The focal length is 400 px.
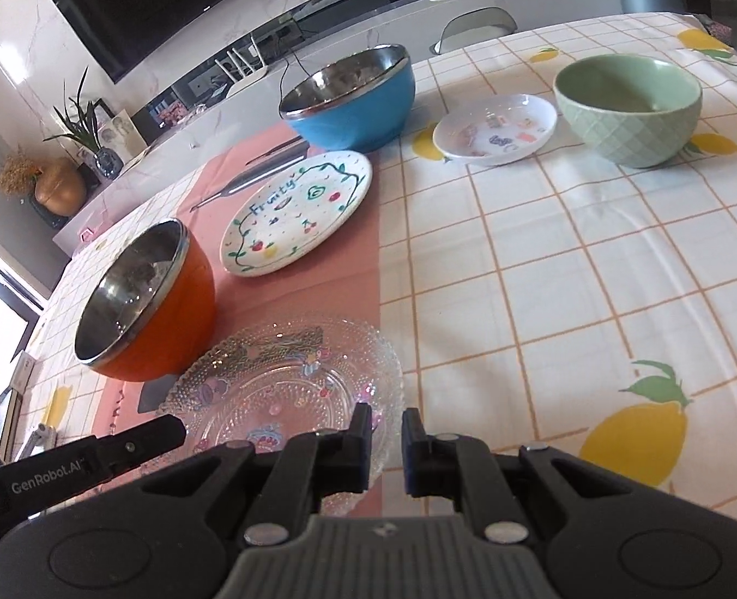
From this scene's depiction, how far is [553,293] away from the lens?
18.5 centimetres

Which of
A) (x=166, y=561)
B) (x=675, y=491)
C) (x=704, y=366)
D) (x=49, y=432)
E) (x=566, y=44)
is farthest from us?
(x=566, y=44)

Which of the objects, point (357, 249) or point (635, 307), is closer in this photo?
point (635, 307)

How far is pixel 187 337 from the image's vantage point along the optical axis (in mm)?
250

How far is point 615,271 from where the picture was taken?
17.5 centimetres

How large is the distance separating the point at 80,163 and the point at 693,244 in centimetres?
259.6

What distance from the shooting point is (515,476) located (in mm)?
77

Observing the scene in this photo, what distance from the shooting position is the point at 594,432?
137mm

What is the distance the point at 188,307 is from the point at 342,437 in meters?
0.185

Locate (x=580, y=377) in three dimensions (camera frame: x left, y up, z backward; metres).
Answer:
(-0.089, -0.032, -0.154)

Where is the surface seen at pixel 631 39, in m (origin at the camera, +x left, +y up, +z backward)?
(-0.284, 0.294, -0.313)

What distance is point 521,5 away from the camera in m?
1.086

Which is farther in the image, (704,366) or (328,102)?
(328,102)

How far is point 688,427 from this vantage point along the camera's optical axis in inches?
4.63

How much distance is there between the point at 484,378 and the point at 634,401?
6.8 centimetres

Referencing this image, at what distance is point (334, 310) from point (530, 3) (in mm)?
1461

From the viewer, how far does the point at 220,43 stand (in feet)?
4.730
